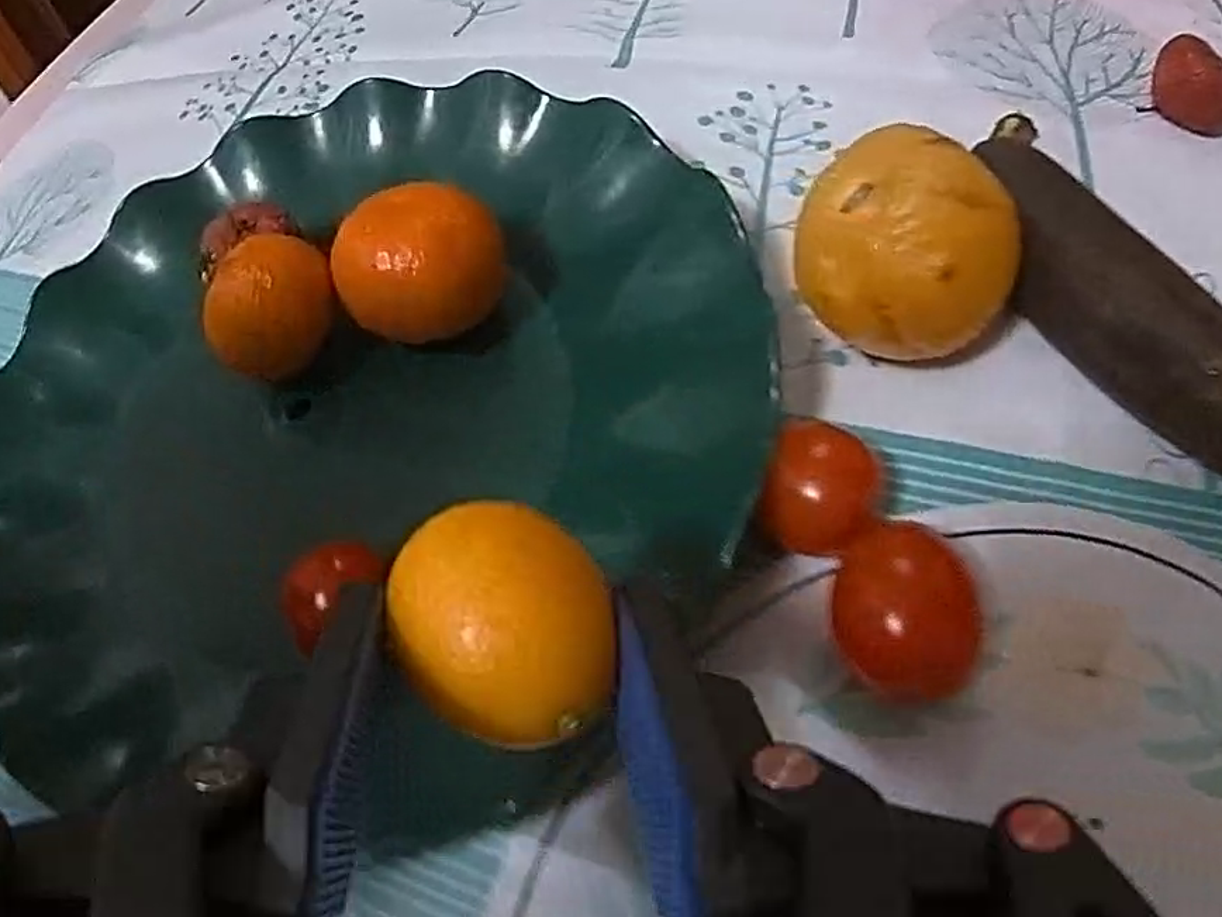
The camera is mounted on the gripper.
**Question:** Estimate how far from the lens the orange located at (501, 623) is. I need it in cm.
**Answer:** 10.6

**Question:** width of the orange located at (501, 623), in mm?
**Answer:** 31

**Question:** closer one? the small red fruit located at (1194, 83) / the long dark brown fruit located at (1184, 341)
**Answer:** long dark brown fruit

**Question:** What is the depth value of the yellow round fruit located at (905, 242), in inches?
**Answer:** 6.5

